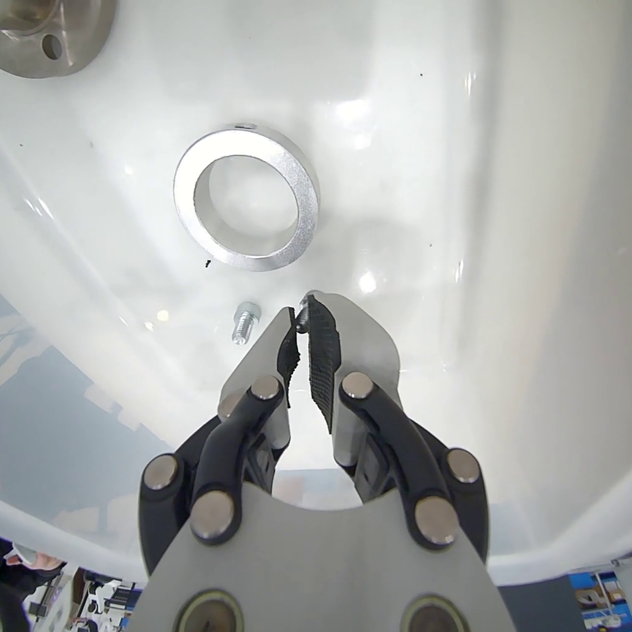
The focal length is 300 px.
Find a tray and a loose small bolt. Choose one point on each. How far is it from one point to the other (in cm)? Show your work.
Tray: at (534, 246), depth ≈ 12.3 cm
Loose small bolt: at (243, 320), depth ≈ 14.5 cm
Offset across the image ≈ 13.5 cm
Depth offset = 14.5 − 12.3 = 2.2 cm
Straight-line distance = √(offset across the image² + depth offset²) = √(13.5² + 2.2²) = 13.7 cm
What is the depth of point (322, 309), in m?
0.12
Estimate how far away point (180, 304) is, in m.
0.15
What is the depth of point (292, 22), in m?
0.08
